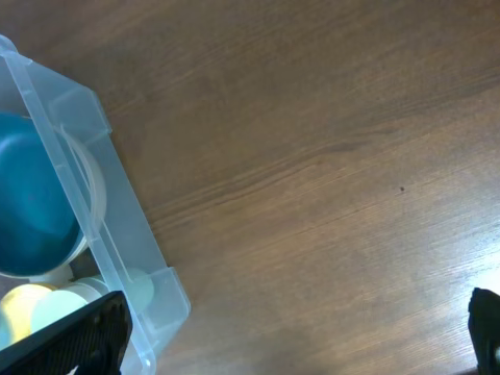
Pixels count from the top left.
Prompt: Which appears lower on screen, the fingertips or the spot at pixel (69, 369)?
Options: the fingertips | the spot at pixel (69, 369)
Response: the spot at pixel (69, 369)

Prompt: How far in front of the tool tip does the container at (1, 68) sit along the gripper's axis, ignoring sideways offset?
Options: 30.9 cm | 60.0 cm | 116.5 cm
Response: 30.9 cm

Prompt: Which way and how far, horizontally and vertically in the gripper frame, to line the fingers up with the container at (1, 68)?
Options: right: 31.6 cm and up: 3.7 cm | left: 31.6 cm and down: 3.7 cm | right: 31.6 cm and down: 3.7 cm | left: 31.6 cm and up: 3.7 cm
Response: left: 31.6 cm and up: 3.7 cm

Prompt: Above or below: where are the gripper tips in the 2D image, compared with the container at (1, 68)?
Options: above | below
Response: below

